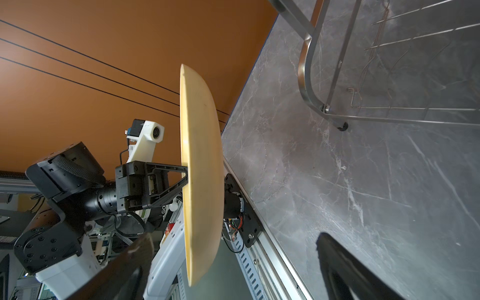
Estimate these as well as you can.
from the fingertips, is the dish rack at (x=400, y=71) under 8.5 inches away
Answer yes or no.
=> No
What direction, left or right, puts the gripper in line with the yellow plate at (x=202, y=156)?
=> Left
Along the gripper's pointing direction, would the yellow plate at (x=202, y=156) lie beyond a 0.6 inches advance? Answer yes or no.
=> Yes
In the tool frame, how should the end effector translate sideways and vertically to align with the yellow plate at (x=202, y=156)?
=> Left 0.7 inches, up 1.3 inches
